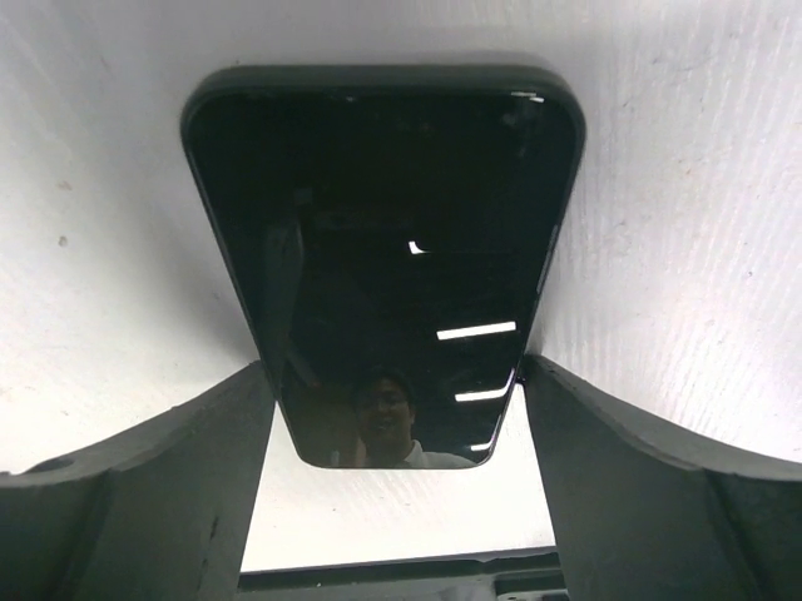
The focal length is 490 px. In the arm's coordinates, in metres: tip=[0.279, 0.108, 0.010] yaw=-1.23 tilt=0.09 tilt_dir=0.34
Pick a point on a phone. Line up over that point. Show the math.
Phone: at (390, 226)
Going straight down, the gripper lands at: (397, 364)
Offset right in the image ≈ -0.001 m
Offset up in the image ≈ 0.060 m
Image right, in the arm's axes = (cos(yaw), sin(yaw)) = (cos(-1.23), sin(-1.23)) = (0.334, -0.942)
Image up, in the arm's axes = (-sin(yaw), cos(yaw)) = (0.942, 0.334)
Move = offset right × image right + offset up × image up = -0.001 × (0.334, -0.942) + 0.060 × (0.942, 0.334) = (0.056, 0.021) m
Target = tip + move = (0.279, 0.108) + (0.056, 0.021) = (0.335, 0.129) m
Distance to move = √(0.056² + 0.021²) = 0.060 m
Lined up to begin with (within 0.02 m)? 0.060 ≥ 0.02, so no
